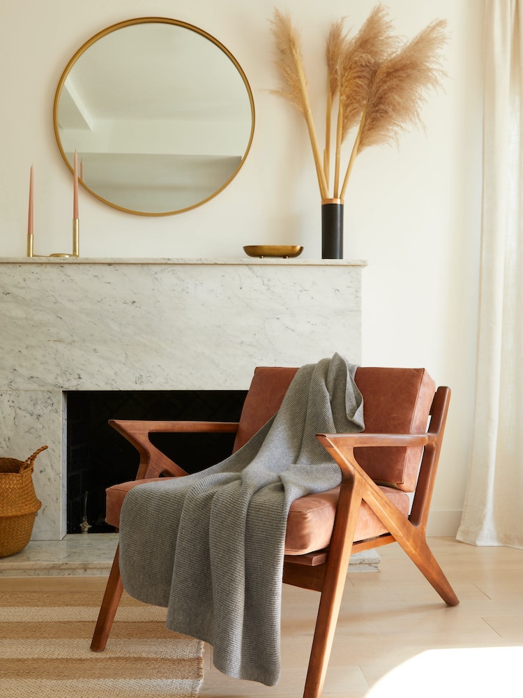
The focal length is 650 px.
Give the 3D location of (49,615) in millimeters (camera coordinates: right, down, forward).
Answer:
(-668, 842, 2061)

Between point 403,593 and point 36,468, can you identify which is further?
point 36,468

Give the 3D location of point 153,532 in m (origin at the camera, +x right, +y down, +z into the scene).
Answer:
(-0.27, 0.47, 1.67)

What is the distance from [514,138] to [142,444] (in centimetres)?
216

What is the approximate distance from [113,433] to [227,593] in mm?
1737

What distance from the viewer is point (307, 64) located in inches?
117

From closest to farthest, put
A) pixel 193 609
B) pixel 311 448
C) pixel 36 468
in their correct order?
pixel 193 609 < pixel 311 448 < pixel 36 468

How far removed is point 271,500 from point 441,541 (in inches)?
65.0

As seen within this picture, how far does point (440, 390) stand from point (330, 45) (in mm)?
1733

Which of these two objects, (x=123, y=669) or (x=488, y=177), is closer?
(x=123, y=669)

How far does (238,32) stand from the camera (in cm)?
298

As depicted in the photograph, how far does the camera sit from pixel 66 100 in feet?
9.71

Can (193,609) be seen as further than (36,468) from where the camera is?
No

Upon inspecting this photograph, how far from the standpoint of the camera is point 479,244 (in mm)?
3045

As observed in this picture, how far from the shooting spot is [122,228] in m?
2.99

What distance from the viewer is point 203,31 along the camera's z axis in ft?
9.69

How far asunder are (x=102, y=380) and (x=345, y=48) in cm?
181

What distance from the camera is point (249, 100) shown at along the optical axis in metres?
2.98

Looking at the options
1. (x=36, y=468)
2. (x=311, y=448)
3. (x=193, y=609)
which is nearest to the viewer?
(x=193, y=609)

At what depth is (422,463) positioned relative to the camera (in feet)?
6.60

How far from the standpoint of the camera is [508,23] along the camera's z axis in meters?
2.92

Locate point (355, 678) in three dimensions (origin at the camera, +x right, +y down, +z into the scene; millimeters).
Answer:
(237, 832, 1649)

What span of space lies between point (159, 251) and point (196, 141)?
1.73 feet
